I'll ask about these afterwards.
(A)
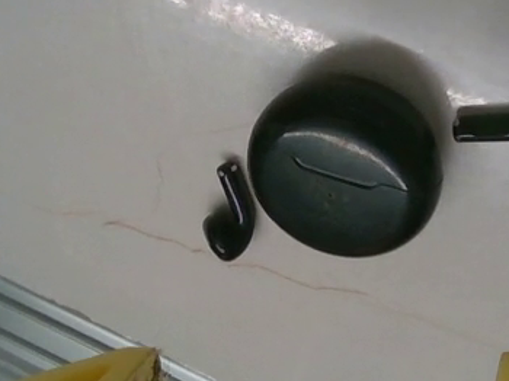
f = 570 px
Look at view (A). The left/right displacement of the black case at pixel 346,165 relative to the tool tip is 0.4 centimeters to the right.
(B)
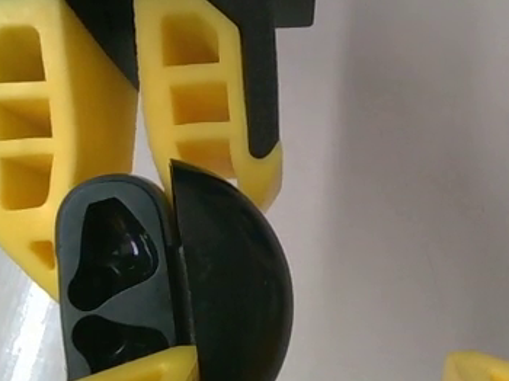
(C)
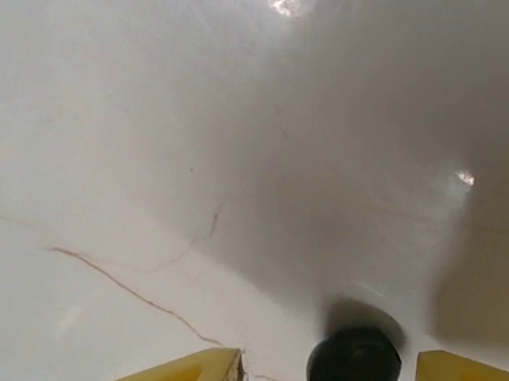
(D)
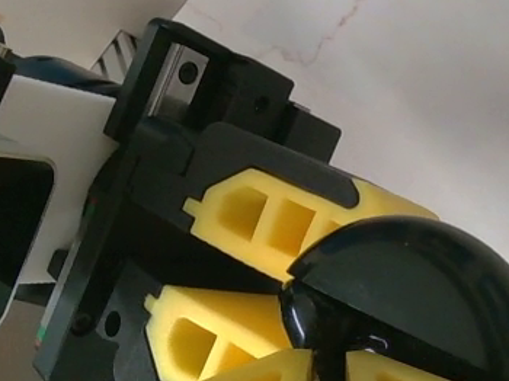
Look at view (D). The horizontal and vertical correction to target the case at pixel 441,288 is 1.7 centimeters to the right and 1.8 centimeters up.
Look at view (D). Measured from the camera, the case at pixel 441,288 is 8.6 centimeters away.
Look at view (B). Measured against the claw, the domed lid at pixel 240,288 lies left.
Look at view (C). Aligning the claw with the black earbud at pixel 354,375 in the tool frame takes 0.4 centimeters to the right and 0.2 centimeters up.
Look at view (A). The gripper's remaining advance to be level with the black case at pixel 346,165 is 5.0 centimeters.
